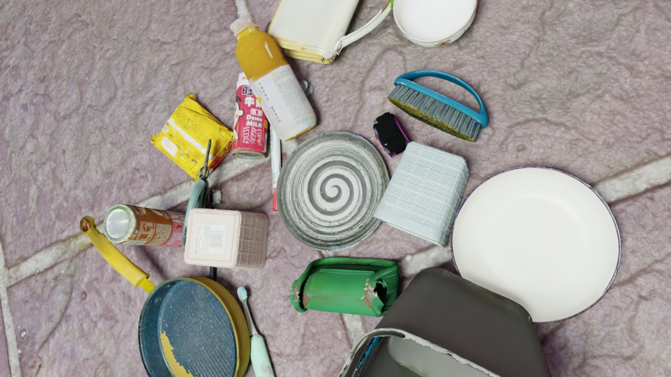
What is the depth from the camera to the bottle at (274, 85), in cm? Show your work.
Opposite edges: (239, 18), (301, 134)
Real size parallel to the image plane ≈ 19.8 cm
Size in pixels = √((301 − 239)² + (134 − 18)²) = 132 px
Focal length ≈ 480 px
Depth = focal length × real size ÷ size in pixels = 480 × 19.8 ÷ 132 = 72.0 cm
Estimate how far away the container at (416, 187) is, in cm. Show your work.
Opposite edges: (443, 150), (410, 234)
Real size parallel to the image plane ≈ 11.9 cm
Size in pixels = √((443 − 410)² + (234 − 150)²) = 90 px
Depth = focal length × real size ÷ size in pixels = 480 × 11.9 ÷ 90 = 63.5 cm
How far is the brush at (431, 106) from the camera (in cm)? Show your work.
Opposite edges: (394, 80), (487, 122)
Real size parallel to the image plane ≈ 14.0 cm
Size in pixels = √((487 − 394)² + (122 − 80)²) = 102 px
Depth = focal length × real size ÷ size in pixels = 480 × 14.0 ÷ 102 = 65.9 cm
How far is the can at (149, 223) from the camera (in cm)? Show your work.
Opposite edges: (103, 222), (183, 229)
Real size parallel to the image plane ≈ 12.4 cm
Size in pixels = √((183 − 103)² + (229 − 222)²) = 80 px
Depth = focal length × real size ÷ size in pixels = 480 × 12.4 ÷ 80 = 74.4 cm
